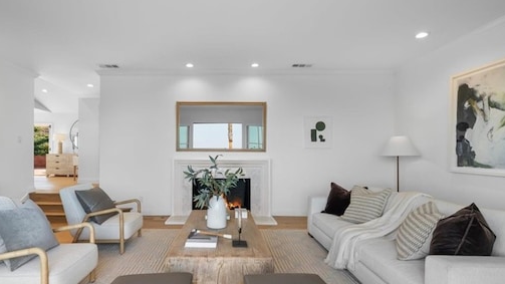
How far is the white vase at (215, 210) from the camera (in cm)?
285.7
